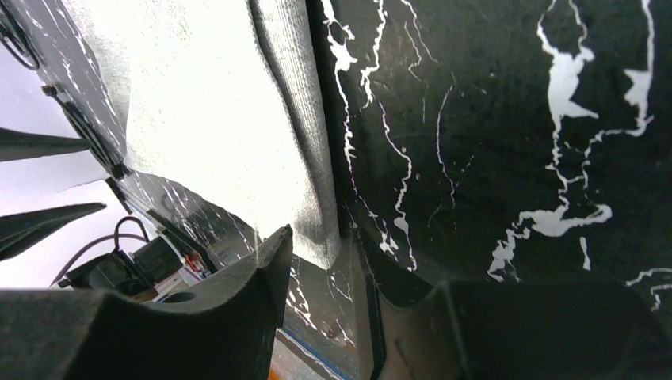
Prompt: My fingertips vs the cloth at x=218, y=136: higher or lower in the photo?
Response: Lower.

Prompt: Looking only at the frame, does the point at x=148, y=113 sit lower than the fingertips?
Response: No.

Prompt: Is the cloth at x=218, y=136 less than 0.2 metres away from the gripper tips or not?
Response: Yes.

